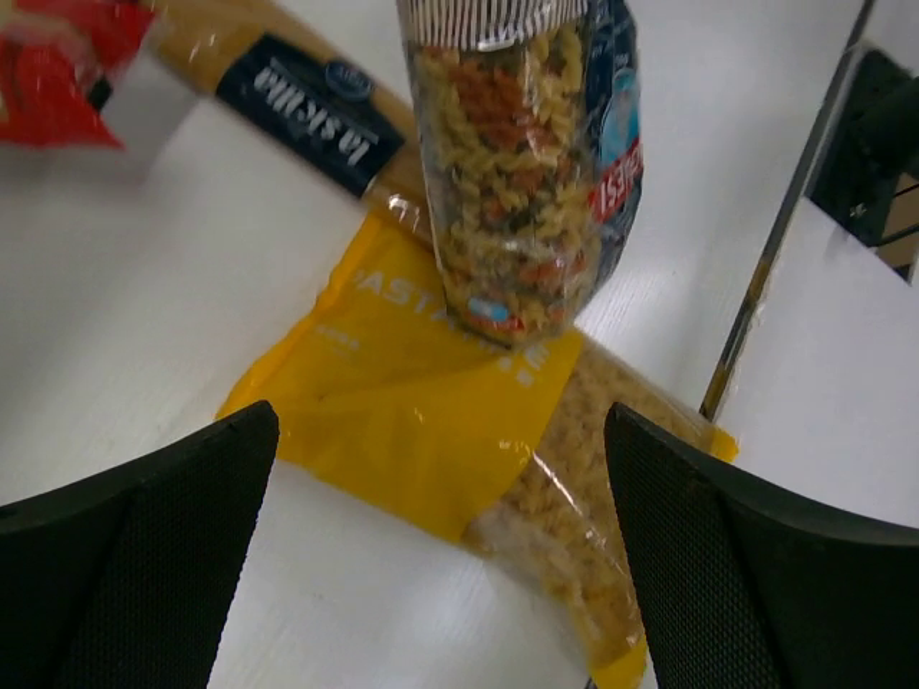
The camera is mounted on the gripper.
Is the yellow bag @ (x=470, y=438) inside 9.7 inches of the manipulator's finger tips? (Y/N)
Answer: Y
